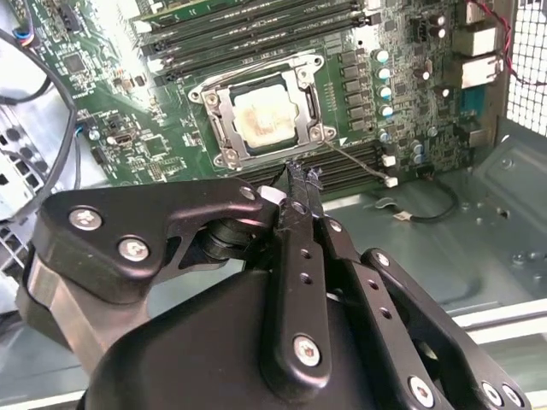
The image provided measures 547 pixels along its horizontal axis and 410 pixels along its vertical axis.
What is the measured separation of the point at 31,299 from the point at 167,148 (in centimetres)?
21.2

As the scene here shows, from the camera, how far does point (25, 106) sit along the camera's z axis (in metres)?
0.264

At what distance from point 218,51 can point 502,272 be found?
0.231 meters

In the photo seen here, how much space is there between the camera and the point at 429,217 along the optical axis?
9.97 inches

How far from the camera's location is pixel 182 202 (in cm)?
9.1

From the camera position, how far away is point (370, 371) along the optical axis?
0.231 feet

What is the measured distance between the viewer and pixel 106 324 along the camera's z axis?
65 millimetres

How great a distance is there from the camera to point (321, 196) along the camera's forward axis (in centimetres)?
30.3

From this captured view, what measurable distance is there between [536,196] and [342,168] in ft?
0.442

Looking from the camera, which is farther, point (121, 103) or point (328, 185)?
point (328, 185)

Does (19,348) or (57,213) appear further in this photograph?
(19,348)

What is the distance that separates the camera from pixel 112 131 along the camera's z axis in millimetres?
263

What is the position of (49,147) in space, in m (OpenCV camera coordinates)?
(-0.188, -0.047, 0.284)

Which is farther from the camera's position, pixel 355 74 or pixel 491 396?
pixel 355 74

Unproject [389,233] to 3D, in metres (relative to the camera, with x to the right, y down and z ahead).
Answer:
(0.089, 0.023, 0.257)

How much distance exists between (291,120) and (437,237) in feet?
0.445

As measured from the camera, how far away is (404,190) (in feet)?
0.960

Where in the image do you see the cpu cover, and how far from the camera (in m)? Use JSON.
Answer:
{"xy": [224, 120], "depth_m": 0.257}

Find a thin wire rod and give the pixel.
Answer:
(360,162)
